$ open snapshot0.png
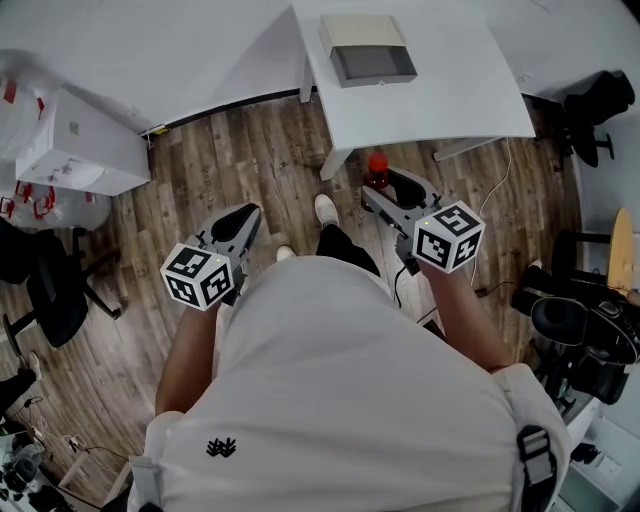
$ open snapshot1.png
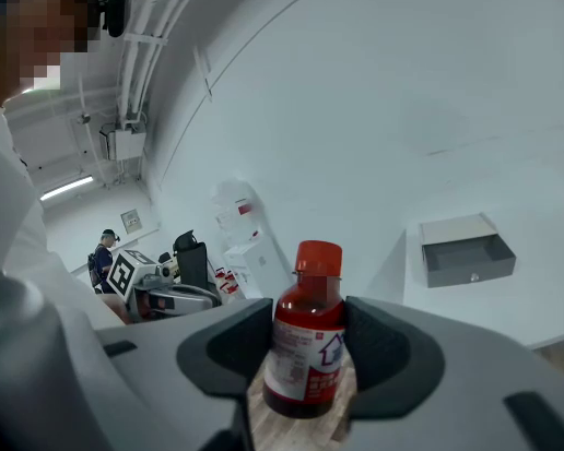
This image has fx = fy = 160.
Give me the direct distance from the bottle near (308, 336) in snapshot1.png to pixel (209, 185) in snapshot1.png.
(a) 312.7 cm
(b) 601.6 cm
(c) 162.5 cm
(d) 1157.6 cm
(c)
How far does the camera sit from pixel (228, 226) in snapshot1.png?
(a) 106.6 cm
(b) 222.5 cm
(a)
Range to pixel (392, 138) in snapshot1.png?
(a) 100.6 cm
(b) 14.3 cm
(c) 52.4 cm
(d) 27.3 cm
(c)
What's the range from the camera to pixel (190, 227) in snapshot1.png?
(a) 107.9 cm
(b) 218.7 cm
(b)
